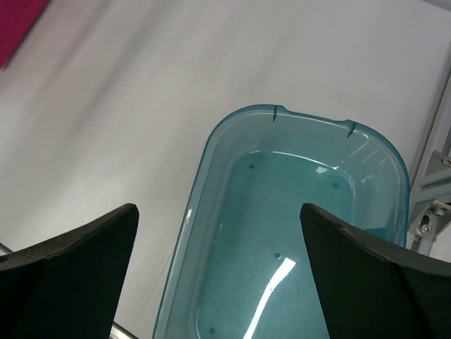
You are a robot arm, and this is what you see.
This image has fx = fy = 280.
Q: The bin at [394, 166] — how far ahead of the fingertips along the approach axis? Tell me briefly.
A: Close to 0.139 m.
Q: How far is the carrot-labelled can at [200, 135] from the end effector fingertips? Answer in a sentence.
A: I don't see the carrot-labelled can anywhere in the frame.
